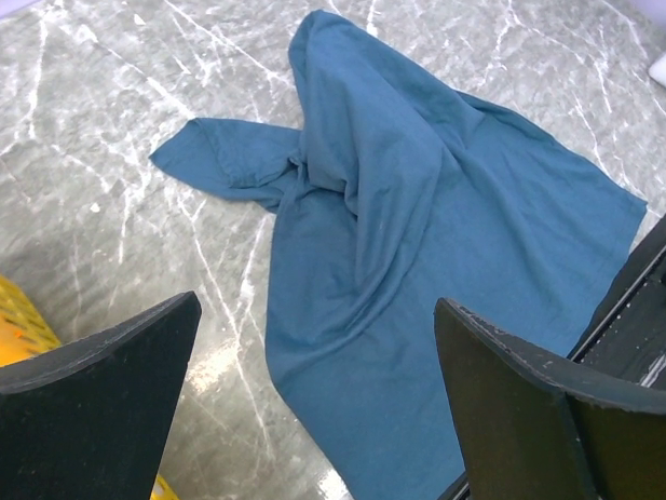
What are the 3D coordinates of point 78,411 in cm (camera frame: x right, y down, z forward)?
(-4.9, 3.1, 8.0)

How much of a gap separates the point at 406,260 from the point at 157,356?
336 mm

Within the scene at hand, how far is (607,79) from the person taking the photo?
1.920ft

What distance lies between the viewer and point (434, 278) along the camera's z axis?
458mm

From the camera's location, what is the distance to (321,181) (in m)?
0.431

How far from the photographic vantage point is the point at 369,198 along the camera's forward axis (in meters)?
0.399

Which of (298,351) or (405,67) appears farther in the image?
(405,67)

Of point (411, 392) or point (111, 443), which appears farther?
point (411, 392)

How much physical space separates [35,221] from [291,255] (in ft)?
0.872

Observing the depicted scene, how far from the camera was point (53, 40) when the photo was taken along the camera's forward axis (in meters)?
0.495

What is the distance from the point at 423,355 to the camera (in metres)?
0.432

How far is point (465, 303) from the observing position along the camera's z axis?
0.455 meters

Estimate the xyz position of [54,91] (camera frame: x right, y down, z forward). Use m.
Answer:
(-0.317, -0.180, 0.476)

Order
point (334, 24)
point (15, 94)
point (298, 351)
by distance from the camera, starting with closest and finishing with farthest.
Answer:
point (298, 351) → point (334, 24) → point (15, 94)

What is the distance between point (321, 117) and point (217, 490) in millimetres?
358

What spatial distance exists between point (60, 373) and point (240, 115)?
18.05 inches

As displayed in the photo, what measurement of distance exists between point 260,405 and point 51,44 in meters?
0.479

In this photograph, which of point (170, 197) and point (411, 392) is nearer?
point (411, 392)

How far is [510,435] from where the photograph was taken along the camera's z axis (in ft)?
0.281

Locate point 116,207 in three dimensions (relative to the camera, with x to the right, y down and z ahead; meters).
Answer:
(-0.229, -0.045, 0.443)

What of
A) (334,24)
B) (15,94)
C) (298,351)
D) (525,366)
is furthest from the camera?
(15,94)

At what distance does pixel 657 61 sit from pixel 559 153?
23.6 cm

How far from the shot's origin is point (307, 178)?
17.28 inches
